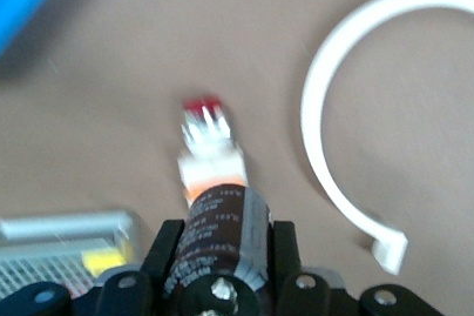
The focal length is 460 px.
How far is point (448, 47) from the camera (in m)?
0.290
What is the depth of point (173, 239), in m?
0.146
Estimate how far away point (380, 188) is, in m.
0.299
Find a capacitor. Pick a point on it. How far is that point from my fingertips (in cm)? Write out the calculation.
Where the fingertips would meet: at (227, 264), depth ≈ 16.4 cm
Capacitor: at (217, 287), depth ≈ 11.3 cm
Ahead = object depth - fingertip depth = 11.3 - 16.4 = -5.1 cm
Right of the fingertips ≈ 0.1 cm
Down from the fingertips ≈ -1.4 cm
Straight-line distance = sqrt(ahead^2 + right^2 + down^2) = sqrt((-5.1)^2 + 0.1^2 + (-1.4)^2) = 5.3 cm
